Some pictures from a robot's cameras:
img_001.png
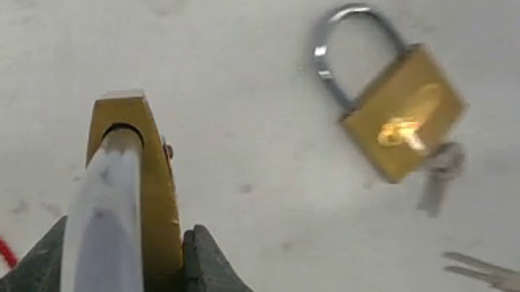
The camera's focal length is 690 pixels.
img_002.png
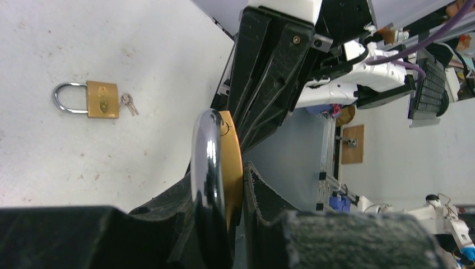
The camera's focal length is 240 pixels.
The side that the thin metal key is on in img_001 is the right.
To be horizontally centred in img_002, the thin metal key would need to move right.
